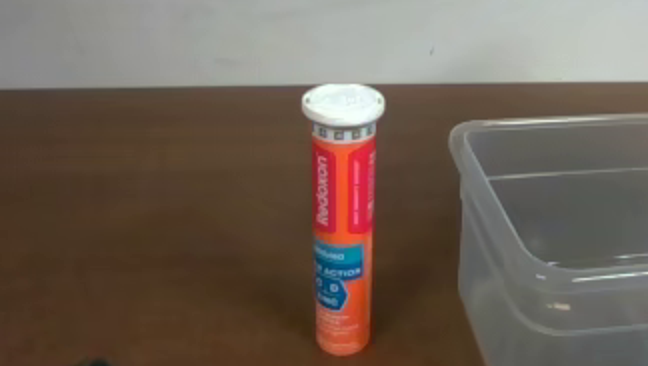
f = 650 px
From the lens, pixel <407, 179> is about 48 centimetres away.
From the lens, pixel <429, 193> is about 46 centimetres away.
From the lens, pixel <87, 229> is about 44 centimetres away.
From the lens, pixel <433, 91> is about 62 centimetres away.
